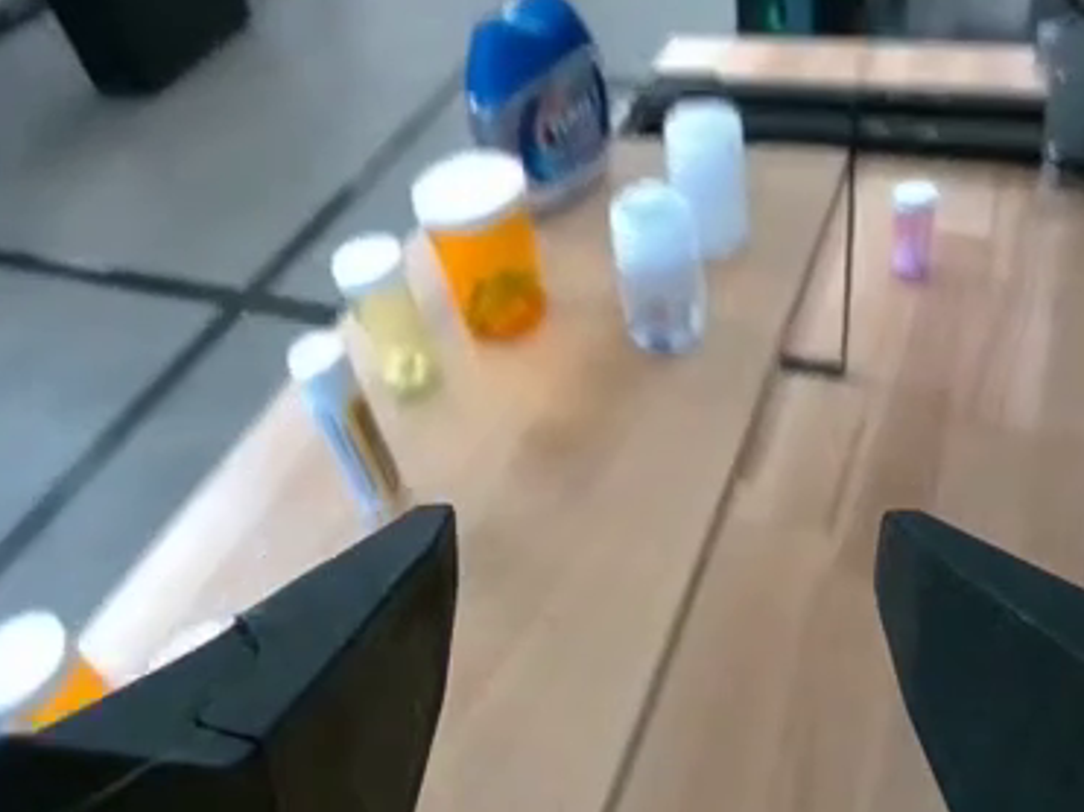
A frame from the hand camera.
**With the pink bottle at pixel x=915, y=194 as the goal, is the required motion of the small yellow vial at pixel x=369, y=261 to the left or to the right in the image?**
right

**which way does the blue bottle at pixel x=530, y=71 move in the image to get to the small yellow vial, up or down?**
down

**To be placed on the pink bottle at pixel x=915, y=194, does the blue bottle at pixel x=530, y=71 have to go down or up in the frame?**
down

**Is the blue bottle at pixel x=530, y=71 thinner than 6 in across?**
Yes

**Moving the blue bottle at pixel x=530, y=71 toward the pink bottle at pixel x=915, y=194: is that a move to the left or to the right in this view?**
right

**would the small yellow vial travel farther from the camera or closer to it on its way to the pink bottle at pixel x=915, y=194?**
farther

